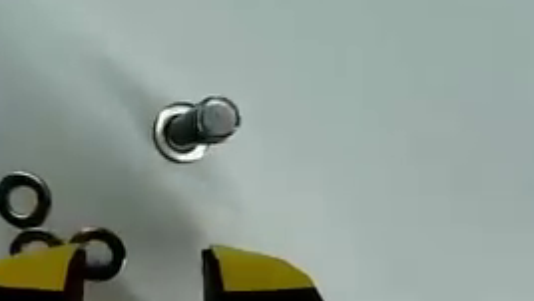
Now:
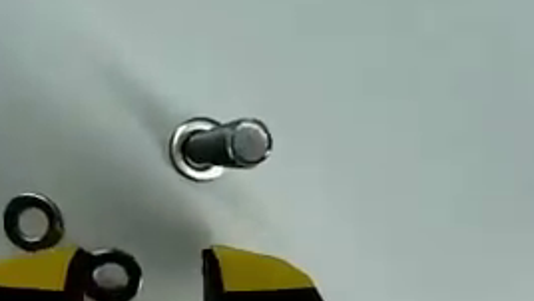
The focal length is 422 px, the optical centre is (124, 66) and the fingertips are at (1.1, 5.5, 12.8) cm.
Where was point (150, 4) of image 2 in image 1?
out of view
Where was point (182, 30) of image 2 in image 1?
[167, 21]
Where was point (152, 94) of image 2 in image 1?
[141, 85]
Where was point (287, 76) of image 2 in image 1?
[266, 65]
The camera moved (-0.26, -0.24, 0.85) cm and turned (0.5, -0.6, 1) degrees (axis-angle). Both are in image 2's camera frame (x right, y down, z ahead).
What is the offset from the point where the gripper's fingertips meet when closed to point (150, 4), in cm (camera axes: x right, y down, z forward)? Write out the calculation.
Same point in image 1: out of view, so can't triangulate
Estimated depth ≈ 14.3 cm
Right of the camera = (x - centre x) * depth / focal length = (150 - 124) * 14.3 / 422 = 0.9 cm
Down from the camera = (y - centre y) * depth / focal length = (4 - 66) * 14.3 / 422 = -2.1 cm
Offset = (right, down, depth) - fingertips = (0.9, -2.1, 14.3) - (1.1, 5.5, 12.8) = (-0.2, -7.6, 1.5) cm
Between the fingers? no
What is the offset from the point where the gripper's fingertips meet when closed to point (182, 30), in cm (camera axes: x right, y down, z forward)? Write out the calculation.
Same point in image 1: (167, 21)
Lens distortion: small
Without the rotation = (167, 21) rotated by (-0.5, 0.6, -1) degrees = (171, 24)
Shift in x = 171 - 182 = -11 px
Pixels from centre = 171 - 124 = 47 px
Depth = (focal length * move right - pixels from centre * move ahead) / shift = (422 * (-0.26) - 47 * 0.85) / (-11) = (-109.72 - 39.95) / (-11) = -149.67 / (-11) = 13.6 cm
Right of the camera = (x - centre x) * depth / focal length = (182 - 124) * 13.6 / 422 = 1.9 cm
Down from the camera = (y - centre y) * depth / focal length = (30 - 66) * 13.6 / 422 = -1.2 cm
Offset = (right, down, depth) - fingertips = (1.9, -1.2, 13.6) - (1.1, 5.5, 12.8) = (0.8, -6.7, 0.8) cm
Between the fingers? no
